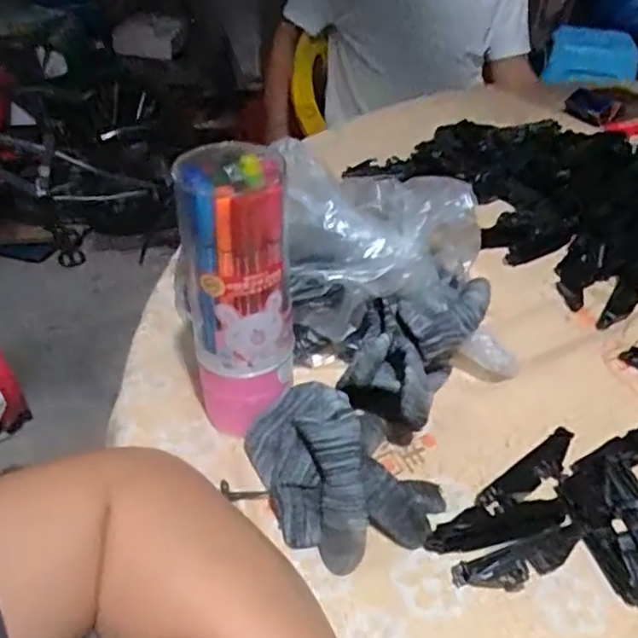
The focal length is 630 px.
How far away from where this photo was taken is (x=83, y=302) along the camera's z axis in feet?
5.323

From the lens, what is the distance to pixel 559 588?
1.098 feet

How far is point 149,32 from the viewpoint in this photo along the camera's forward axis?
1656 mm

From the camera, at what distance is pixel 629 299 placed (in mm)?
516

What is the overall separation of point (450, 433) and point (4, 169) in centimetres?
139.2

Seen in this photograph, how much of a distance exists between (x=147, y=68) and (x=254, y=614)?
1874mm

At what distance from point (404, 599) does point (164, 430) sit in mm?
178

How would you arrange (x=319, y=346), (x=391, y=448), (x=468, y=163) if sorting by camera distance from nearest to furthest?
1. (x=391, y=448)
2. (x=319, y=346)
3. (x=468, y=163)

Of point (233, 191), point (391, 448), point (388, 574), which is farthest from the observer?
point (391, 448)

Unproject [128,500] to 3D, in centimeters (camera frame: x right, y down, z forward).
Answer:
(-9.2, 8.7, 30.3)

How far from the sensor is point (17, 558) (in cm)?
26.7

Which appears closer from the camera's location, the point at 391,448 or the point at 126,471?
the point at 126,471

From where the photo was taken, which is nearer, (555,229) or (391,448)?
(391,448)

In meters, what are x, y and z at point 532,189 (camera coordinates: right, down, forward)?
(0.210, -0.127, 0.620)

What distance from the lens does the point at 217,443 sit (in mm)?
394

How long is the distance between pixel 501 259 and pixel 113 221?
1360 millimetres

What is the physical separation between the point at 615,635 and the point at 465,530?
0.086m

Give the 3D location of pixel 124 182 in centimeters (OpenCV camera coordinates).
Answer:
(-48.5, -34.0, 157.6)

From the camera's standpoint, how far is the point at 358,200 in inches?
16.86

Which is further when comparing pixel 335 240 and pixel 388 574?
pixel 335 240

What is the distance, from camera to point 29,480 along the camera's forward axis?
0.286 meters

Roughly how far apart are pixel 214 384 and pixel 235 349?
35 mm

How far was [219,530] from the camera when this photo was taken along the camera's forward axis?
12.17 inches
